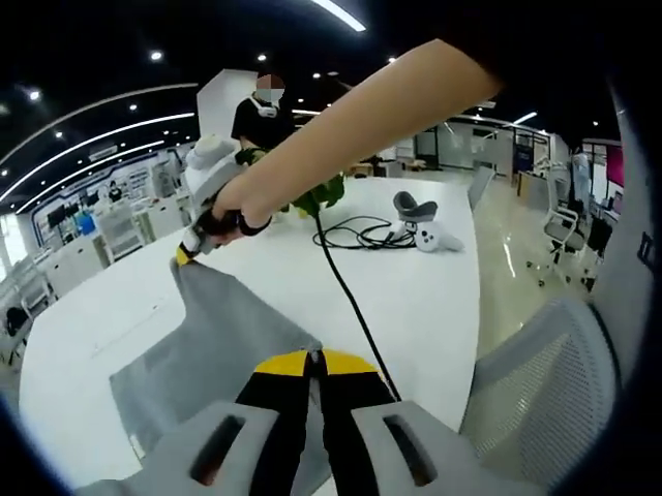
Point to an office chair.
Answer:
(538, 382)

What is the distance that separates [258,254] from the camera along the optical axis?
59.5 centimetres

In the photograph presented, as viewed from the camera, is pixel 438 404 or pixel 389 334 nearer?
pixel 438 404

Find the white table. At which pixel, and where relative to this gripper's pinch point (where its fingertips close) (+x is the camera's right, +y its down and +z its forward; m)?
(434, 300), offset (0.209, 0.040, 0.241)

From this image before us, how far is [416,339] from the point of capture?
0.294 metres

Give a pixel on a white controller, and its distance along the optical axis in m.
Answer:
(424,227), 0.539 m

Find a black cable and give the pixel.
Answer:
(350, 295)

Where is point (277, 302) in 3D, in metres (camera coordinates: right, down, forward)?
(-0.088, 0.096, 0.404)

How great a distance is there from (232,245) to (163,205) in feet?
7.171

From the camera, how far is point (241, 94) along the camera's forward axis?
8.569ft

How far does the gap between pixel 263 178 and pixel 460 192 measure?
1.352 meters

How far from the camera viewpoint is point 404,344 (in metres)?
0.288

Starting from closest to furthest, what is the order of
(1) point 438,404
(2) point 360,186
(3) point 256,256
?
1. (1) point 438,404
2. (3) point 256,256
3. (2) point 360,186

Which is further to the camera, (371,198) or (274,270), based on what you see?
(371,198)

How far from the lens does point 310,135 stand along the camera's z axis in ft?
0.526

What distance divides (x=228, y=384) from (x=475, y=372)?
338mm

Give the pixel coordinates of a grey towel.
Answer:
[212,346]

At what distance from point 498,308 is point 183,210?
3432mm

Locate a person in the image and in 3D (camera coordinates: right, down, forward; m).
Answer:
(264, 116), at (-0.449, -1.013, 1.375)

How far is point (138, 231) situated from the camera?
1796mm

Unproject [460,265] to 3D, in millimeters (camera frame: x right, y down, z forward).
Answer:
(331, 33, 458)

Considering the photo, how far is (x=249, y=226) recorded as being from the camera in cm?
24.3

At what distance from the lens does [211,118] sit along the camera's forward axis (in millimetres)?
2899
